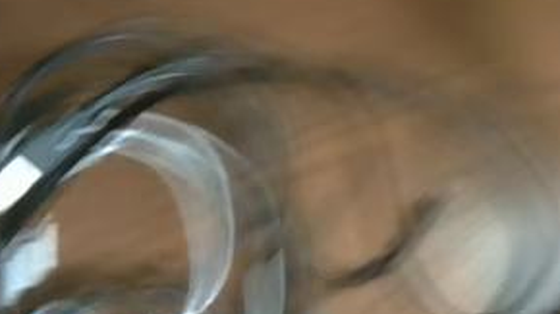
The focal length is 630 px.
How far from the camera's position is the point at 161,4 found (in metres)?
0.308

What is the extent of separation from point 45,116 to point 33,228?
0.045m

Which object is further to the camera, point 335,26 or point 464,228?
point 464,228

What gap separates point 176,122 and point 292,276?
97 mm

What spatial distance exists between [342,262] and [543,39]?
0.325 meters

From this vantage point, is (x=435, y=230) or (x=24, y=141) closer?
(x=24, y=141)

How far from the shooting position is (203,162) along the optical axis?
1.002 feet

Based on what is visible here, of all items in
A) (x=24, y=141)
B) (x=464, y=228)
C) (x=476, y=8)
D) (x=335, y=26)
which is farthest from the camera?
(x=476, y=8)

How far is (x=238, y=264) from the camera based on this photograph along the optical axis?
0.307 metres

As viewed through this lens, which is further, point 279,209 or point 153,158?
point 279,209

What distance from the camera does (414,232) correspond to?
386mm

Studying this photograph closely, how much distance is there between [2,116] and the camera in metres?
0.257

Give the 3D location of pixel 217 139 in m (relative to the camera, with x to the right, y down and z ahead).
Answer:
(-0.029, -0.008, 0.312)

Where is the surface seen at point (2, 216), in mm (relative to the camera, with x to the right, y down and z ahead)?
(-101, 22, 250)

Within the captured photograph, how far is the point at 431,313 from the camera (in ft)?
1.254

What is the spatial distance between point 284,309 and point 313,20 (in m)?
0.164

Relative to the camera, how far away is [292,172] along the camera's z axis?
33.6 cm

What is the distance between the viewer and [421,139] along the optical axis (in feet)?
1.330

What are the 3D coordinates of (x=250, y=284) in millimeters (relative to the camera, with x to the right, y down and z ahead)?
(-13, 62, 309)

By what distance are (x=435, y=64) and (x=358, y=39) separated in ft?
0.243

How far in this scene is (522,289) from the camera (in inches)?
17.60

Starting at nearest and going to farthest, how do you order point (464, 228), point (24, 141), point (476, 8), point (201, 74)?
point (24, 141)
point (201, 74)
point (464, 228)
point (476, 8)

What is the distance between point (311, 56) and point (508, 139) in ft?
0.655
